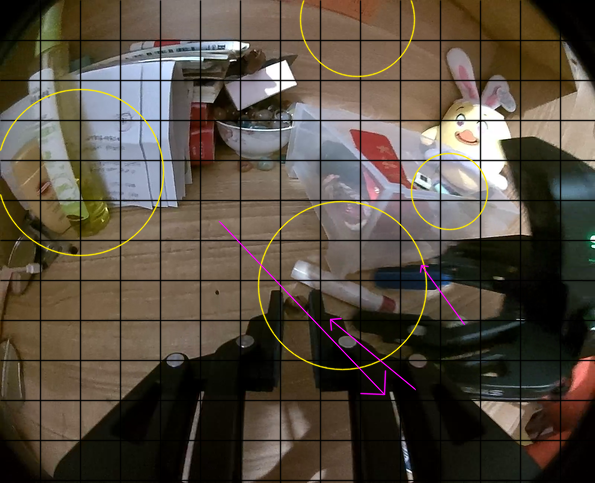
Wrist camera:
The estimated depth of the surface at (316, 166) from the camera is 18.1 cm.
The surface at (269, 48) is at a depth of 21.9 cm.
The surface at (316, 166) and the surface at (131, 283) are 17.5 cm apart.
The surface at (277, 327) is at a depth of 8.9 cm.
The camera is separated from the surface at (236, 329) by 13.6 cm.
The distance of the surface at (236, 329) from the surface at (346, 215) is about 10.2 cm.
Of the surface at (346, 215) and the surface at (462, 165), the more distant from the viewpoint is the surface at (462, 165).
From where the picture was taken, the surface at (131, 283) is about 13.6 cm away.
